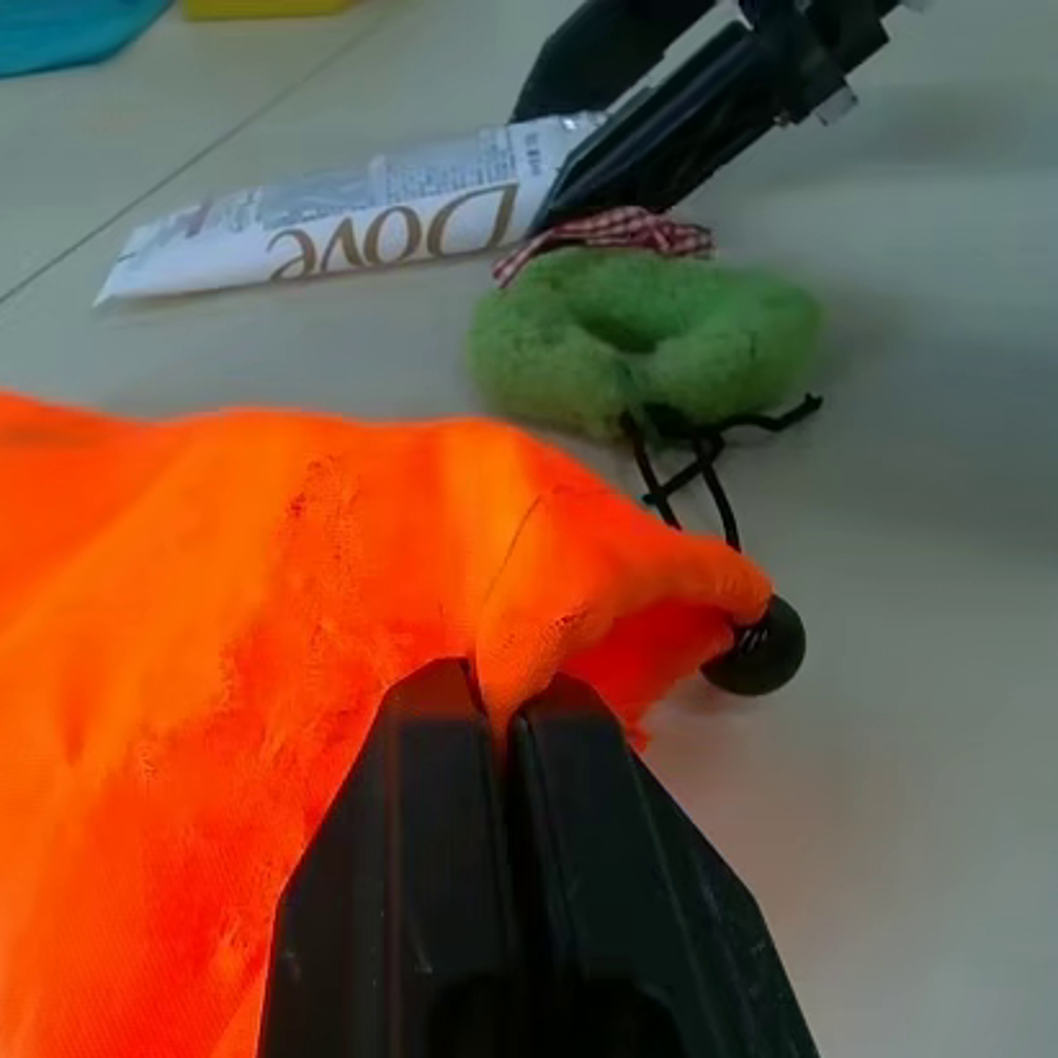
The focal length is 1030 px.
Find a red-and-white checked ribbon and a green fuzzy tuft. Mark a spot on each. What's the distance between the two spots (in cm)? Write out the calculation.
Red-and-white checked ribbon: at (626, 225), depth ≈ 24.5 cm
Green fuzzy tuft: at (598, 333), depth ≈ 23.6 cm
Difference across the image ≈ 3.0 cm
Depth difference = 24.5 − 23.6 = 0.9 cm
Distance = √(difference across the image² + depth difference²) = √(3.0² + 0.9²) = 3.1 cm
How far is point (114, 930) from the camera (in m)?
0.11
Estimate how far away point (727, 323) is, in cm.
21.7
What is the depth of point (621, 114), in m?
0.26
